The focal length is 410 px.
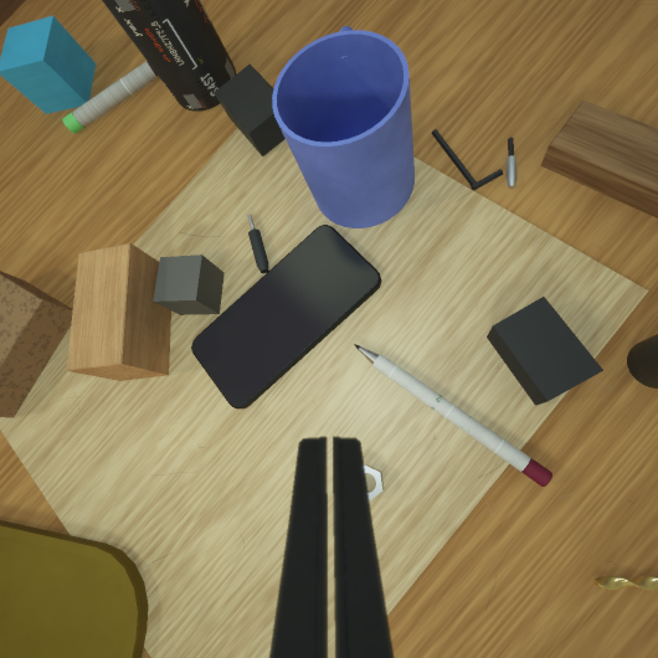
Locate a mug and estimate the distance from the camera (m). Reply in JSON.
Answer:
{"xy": [345, 106], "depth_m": 0.309}

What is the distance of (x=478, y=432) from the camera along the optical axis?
0.261 m

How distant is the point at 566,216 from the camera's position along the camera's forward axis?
0.296 m

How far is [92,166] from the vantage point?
0.419 meters

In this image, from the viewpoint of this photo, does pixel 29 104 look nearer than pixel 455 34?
No

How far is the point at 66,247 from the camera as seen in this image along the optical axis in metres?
0.399

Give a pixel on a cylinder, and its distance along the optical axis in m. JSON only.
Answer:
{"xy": [654, 360], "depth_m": 0.232}

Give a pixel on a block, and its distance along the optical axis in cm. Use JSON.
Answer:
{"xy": [189, 286], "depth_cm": 30.8}

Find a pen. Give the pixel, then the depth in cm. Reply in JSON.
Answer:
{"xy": [459, 419], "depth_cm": 26.6}

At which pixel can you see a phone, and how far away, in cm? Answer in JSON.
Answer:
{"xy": [284, 315], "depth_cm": 31.5}

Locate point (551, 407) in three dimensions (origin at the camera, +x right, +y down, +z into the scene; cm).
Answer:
(14.2, 5.0, 26.5)

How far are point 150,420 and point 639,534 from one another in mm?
336

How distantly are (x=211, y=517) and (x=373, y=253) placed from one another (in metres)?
0.228

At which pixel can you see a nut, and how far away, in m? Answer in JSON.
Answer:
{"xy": [378, 479], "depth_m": 0.268}

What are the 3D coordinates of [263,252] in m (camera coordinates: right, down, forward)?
(-0.053, -0.062, 0.334)

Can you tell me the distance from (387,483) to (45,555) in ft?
0.881

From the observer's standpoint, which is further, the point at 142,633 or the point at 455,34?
the point at 455,34

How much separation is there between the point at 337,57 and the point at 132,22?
6.77 inches

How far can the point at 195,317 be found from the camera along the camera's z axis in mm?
342

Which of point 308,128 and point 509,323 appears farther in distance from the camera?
point 308,128

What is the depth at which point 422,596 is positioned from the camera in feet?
0.845

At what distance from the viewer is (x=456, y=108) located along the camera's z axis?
0.339 meters

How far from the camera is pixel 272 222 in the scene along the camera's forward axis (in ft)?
1.143
